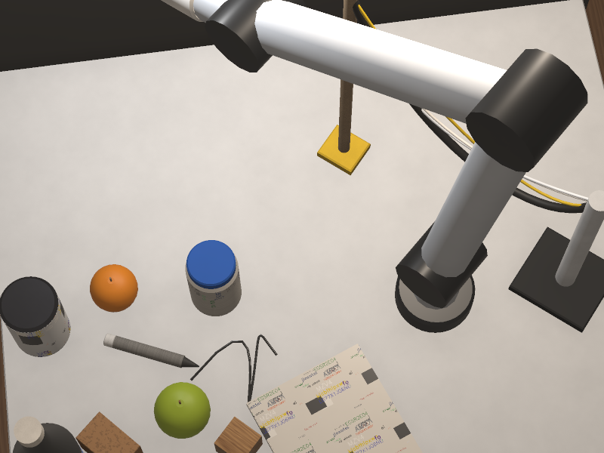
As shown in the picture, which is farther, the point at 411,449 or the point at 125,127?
the point at 125,127

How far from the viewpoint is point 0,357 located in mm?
2745

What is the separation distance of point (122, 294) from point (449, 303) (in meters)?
0.421

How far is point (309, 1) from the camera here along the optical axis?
2046mm

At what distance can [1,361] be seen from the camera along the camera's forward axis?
8.995 ft

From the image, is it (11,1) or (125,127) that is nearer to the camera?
(11,1)

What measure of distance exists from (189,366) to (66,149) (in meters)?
0.361

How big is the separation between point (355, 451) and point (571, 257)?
36.4 cm

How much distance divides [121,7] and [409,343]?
0.588 metres

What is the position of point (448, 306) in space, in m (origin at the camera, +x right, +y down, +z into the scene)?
(0.190, 0.103, 1.931)

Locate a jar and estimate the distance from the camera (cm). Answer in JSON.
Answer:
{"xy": [213, 278], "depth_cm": 186.0}

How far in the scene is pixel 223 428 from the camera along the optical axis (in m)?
1.908

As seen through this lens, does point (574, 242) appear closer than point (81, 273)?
Yes

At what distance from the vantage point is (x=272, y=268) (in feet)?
6.529

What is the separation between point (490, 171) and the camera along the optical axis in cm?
147.9

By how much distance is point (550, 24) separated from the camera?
2128mm

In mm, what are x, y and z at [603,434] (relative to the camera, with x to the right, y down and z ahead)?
(384, 265, 1902)

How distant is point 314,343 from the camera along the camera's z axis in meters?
1.950
